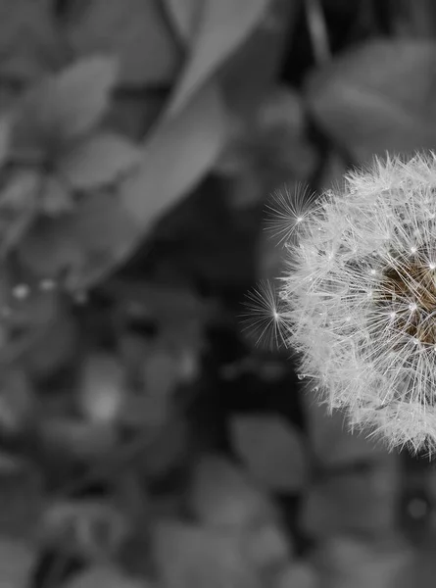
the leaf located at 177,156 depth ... 26 cm.
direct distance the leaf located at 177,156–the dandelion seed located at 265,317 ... 7 cm.
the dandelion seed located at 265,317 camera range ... 19 cm.
